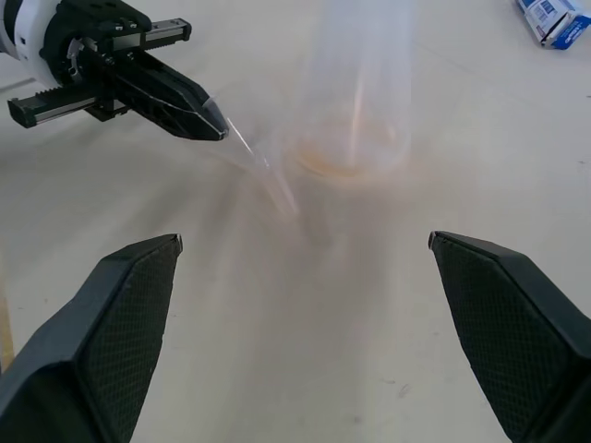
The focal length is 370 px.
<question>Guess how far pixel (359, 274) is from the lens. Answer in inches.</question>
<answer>It's about 7.4 inches away.</answer>
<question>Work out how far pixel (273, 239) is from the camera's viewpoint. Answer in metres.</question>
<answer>About 0.202 metres.</answer>
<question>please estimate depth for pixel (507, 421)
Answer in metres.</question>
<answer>Close to 0.069 metres.</answer>
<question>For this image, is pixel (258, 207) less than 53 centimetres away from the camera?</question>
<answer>yes</answer>
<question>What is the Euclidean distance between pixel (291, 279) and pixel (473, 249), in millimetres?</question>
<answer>113 millimetres</answer>
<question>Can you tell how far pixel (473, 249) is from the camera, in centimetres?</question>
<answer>8.2 centimetres.</answer>
